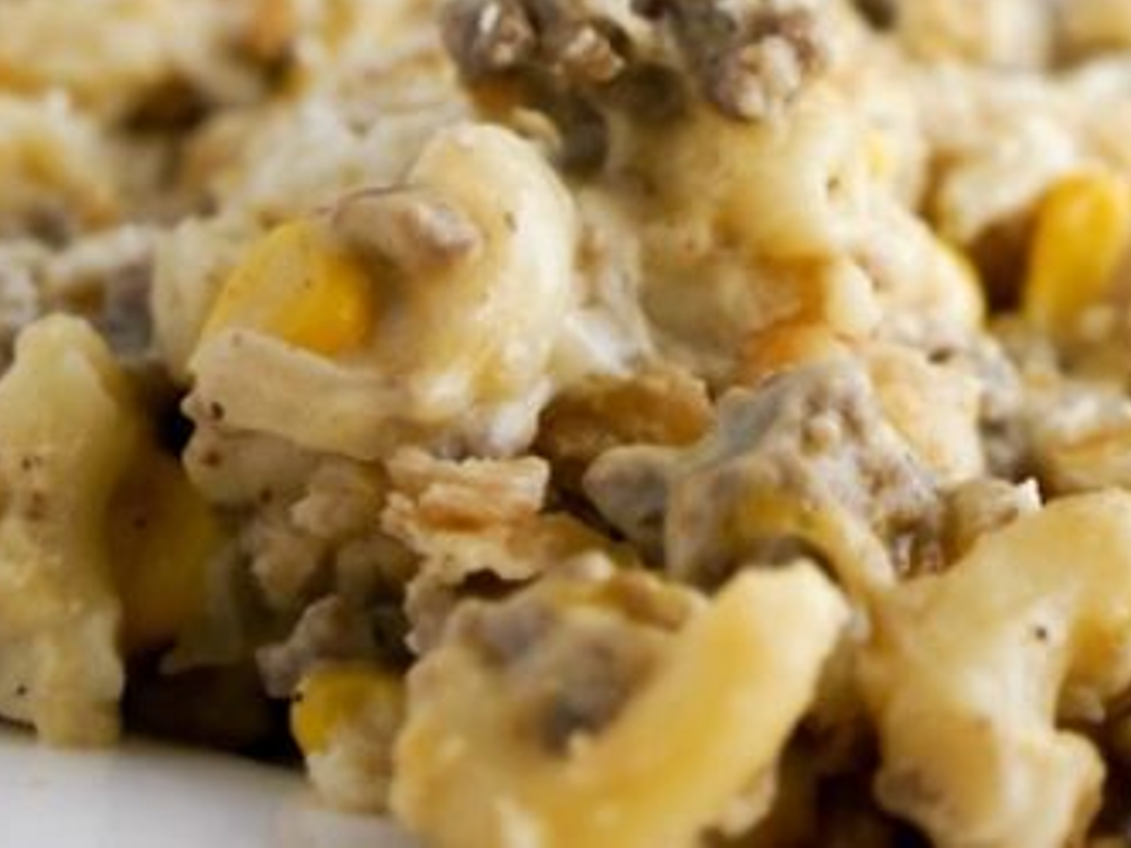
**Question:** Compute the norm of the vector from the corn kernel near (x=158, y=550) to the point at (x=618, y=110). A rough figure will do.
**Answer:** Looks like 3 centimeters.

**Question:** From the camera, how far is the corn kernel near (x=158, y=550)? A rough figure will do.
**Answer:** Around 30 centimeters.

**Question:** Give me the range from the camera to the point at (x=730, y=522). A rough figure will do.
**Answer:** The point at (x=730, y=522) sits about 28 centimeters away.

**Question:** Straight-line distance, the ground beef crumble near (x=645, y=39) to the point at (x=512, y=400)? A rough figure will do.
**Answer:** The distance is about 2 centimeters.

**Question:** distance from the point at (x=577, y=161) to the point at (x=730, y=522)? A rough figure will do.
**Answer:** It comes to 3 centimeters.

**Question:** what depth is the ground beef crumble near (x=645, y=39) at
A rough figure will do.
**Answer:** It's about 30 centimeters away.

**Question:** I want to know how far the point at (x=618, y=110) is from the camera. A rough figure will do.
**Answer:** Depth: 31 centimeters.

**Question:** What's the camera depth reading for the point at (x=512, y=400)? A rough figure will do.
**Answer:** Depth: 30 centimeters.

